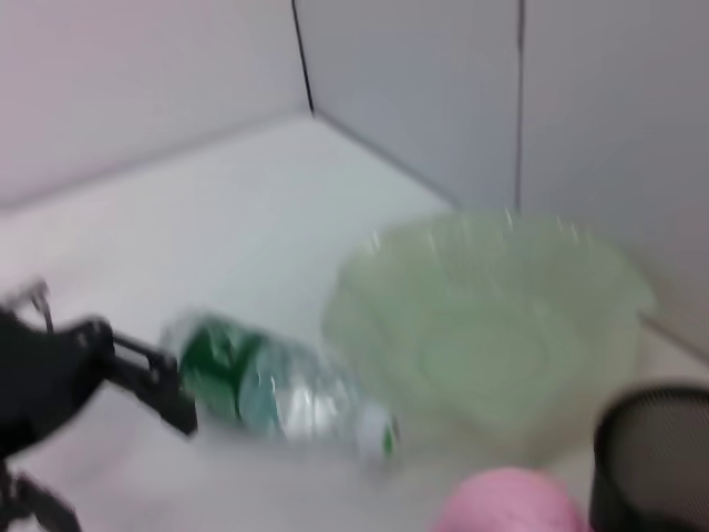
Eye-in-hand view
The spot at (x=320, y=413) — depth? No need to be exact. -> 41 centimetres
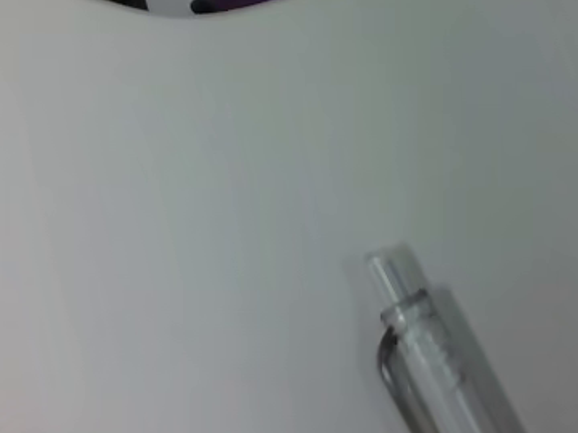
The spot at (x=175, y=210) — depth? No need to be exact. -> 21 centimetres
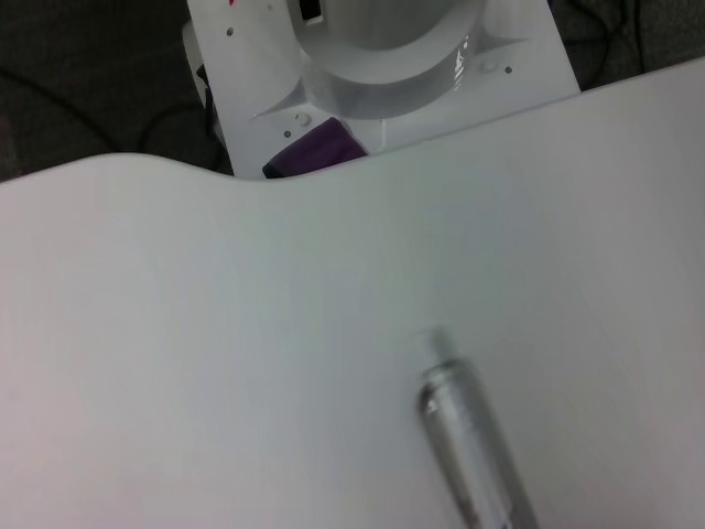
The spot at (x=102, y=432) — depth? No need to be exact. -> 20 centimetres
